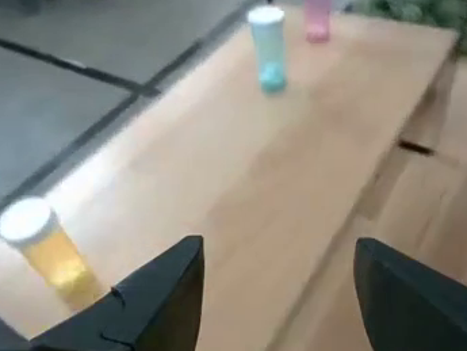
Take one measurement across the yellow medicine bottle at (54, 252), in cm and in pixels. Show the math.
Actual size ≈ 2.2 cm
Edge pixels: (33, 266), (71, 241)
Apparent size = √((71 - 33)² + (266 - 241)²) = 45 px
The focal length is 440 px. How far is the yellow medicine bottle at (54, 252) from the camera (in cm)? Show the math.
Depth = focal length · actual size / apparent size = 440 · 2.2 / 45 = 21.5 cm
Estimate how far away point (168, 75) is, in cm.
226.2
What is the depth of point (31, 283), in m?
0.263
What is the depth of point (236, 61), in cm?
40.3
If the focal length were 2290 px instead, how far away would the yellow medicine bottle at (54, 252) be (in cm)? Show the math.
Depth = focal length · actual size / apparent size = 2290 · 2.2 / 45 = 112.0 cm
